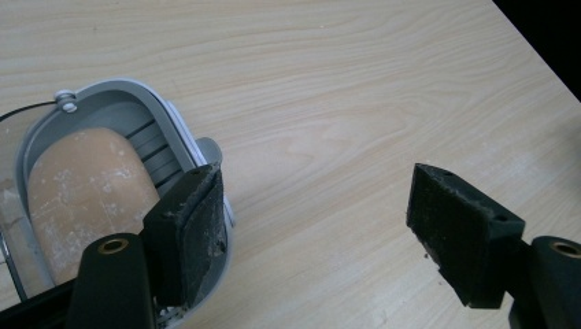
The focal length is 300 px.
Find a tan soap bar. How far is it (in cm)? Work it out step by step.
Position in the image: (93, 196)
Edges: (33, 228), (141, 164)
Size in pixels = √((141 − 33)² + (228 − 164)²) = 126 px
Real size ≈ 5.5 cm
Distance from the camera = focal length × real size ÷ size in pixels = 300 × 5.5 ÷ 126 = 13.1 cm
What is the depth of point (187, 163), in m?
0.14
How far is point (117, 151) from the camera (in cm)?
13.7
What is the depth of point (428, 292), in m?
0.23
